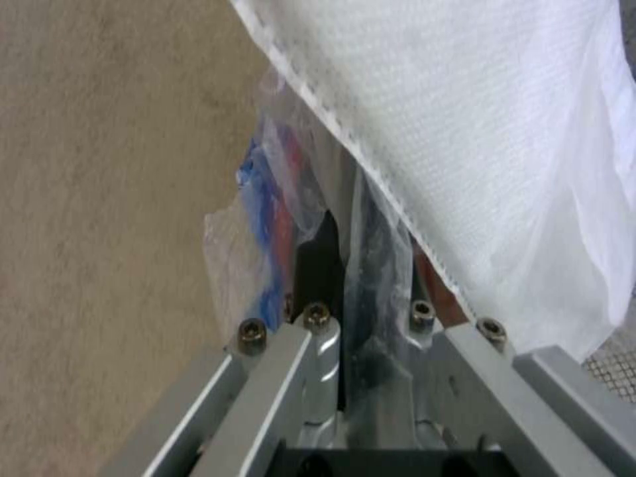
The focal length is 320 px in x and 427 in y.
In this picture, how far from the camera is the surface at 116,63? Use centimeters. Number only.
41.7
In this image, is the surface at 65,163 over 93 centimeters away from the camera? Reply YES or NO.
NO.
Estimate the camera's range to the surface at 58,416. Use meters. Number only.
0.387
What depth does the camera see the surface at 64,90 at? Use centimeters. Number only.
40.2
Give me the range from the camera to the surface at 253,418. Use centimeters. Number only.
6.4
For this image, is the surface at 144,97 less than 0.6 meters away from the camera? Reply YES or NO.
YES.
